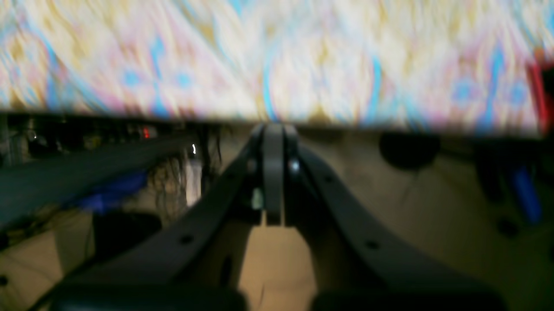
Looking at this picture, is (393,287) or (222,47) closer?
(393,287)

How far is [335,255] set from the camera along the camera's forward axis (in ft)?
0.21

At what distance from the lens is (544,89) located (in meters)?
0.18

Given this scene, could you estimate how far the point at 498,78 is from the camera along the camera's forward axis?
175mm

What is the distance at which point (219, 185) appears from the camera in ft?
0.27

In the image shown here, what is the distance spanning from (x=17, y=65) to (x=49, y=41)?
35 mm

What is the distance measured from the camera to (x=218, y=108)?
18.5 centimetres

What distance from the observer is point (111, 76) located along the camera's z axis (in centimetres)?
18.5

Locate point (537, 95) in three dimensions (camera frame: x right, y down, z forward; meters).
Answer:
(0.196, -0.046, 0.175)

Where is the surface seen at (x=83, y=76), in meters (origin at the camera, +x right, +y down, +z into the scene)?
(-0.153, -0.063, 0.186)

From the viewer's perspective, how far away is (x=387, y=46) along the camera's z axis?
17.4 cm

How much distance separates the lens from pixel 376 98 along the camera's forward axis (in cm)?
18.0

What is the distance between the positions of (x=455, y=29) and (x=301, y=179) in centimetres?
17.7

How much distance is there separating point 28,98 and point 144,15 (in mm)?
119

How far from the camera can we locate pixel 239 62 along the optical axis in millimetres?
179

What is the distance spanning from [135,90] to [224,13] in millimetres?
91

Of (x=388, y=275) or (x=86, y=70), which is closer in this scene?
(x=388, y=275)

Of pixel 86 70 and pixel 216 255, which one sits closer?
pixel 216 255

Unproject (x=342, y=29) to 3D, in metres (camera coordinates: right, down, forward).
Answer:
(0.047, -0.093, 0.173)

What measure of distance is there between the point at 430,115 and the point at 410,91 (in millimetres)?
25
